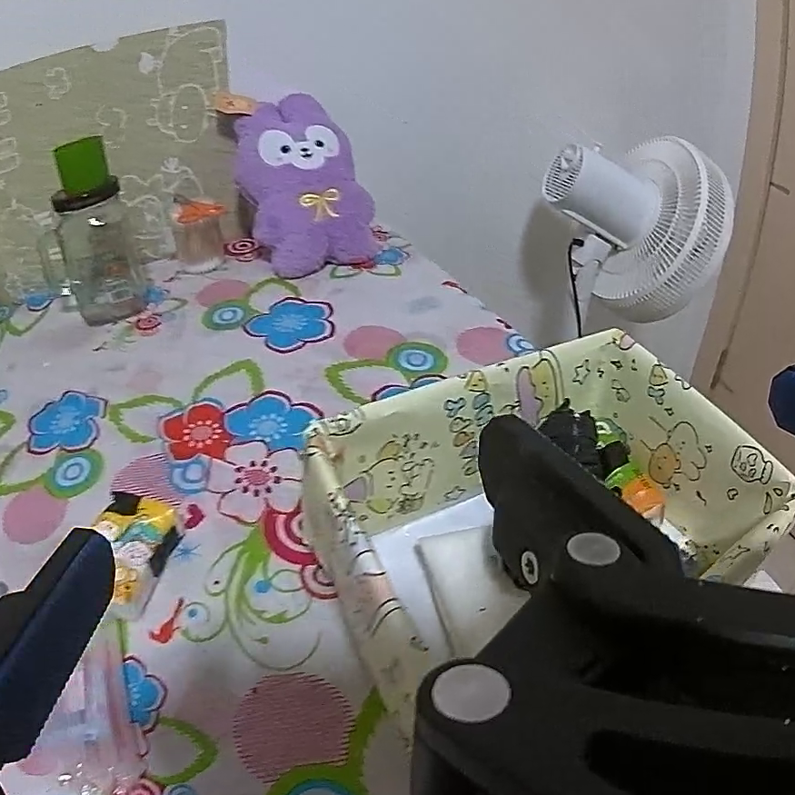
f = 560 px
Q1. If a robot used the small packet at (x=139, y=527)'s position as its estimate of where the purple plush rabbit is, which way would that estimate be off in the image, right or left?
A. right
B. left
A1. B.

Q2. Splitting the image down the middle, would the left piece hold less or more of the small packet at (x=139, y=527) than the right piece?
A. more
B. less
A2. A.

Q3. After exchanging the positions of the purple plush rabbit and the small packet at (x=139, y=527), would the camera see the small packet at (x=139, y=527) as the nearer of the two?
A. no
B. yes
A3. A.

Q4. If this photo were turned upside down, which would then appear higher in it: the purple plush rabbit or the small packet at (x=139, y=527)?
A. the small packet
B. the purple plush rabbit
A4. A.

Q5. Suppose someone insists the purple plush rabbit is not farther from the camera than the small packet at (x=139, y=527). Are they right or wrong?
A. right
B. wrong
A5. B.

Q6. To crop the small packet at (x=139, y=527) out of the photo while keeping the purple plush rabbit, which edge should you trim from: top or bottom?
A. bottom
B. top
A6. A.

